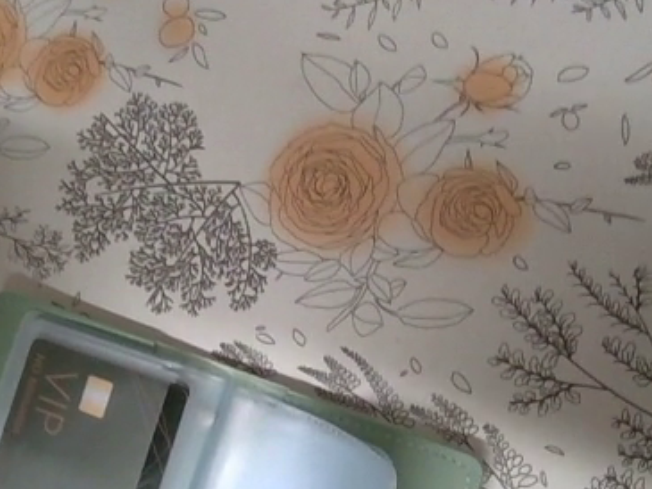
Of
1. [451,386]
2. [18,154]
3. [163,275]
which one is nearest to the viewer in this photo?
[451,386]

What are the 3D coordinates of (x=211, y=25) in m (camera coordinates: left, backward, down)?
(0.038, -0.233, -0.072)

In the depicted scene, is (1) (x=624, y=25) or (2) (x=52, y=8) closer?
(1) (x=624, y=25)

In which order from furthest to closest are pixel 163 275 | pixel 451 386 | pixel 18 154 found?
1. pixel 18 154
2. pixel 163 275
3. pixel 451 386

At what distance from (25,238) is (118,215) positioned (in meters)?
0.04

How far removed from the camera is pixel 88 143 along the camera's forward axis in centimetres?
23.3

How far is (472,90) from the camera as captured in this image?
21.0 centimetres

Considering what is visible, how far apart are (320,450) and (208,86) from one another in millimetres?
121

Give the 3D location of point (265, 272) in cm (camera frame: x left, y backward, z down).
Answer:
(1.8, -21.0, 0.9)

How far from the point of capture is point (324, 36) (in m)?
0.22

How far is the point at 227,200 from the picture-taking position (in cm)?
21.8

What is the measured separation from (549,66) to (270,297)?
105 millimetres

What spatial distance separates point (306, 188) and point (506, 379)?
3.16 inches

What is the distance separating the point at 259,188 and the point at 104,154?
0.186 ft

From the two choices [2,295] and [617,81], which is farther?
[2,295]

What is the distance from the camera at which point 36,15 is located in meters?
0.25

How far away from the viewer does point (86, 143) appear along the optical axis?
0.23 m

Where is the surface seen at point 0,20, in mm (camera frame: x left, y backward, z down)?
(119, -253, -82)

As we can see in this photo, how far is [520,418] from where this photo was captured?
18.7cm

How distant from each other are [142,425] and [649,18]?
0.606 feet

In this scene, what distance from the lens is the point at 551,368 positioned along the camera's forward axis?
18.8 centimetres

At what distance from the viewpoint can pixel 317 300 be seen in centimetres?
20.5

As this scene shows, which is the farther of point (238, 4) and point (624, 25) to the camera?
point (238, 4)
